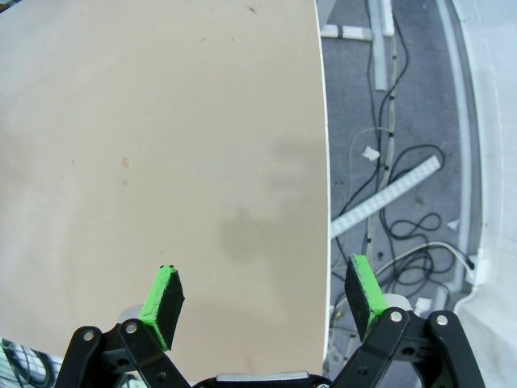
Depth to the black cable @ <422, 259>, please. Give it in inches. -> Depth: 46.1 inches.
